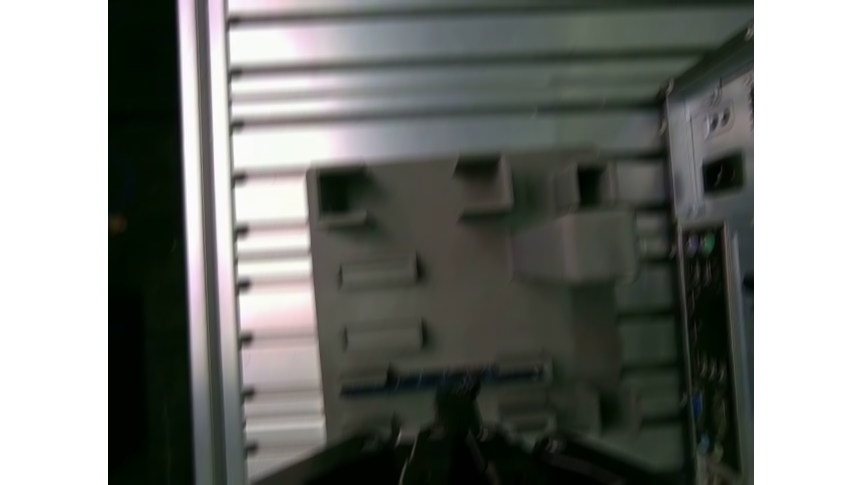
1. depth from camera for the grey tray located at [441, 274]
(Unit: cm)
approx. 28.8 centimeters
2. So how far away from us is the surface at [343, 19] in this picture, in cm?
approx. 30.4 centimeters
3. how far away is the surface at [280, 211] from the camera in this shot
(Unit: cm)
approx. 29.5 centimeters
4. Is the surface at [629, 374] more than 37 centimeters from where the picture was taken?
no
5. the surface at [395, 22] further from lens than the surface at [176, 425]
no
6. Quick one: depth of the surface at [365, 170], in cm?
approx. 26.5 centimeters
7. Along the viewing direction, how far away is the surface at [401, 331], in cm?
approx. 27.8 centimeters
